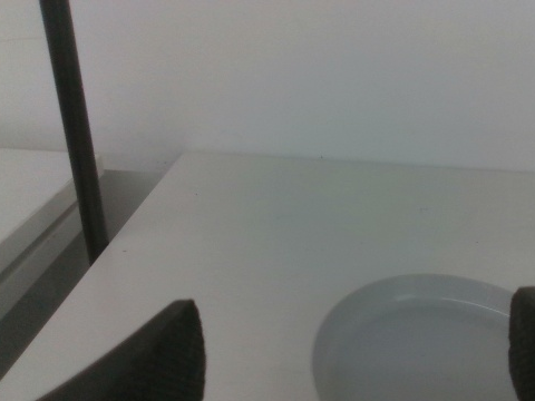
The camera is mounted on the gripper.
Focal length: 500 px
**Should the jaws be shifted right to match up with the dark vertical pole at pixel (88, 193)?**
no

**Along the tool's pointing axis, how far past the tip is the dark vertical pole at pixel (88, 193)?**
Roughly 29.4 cm.

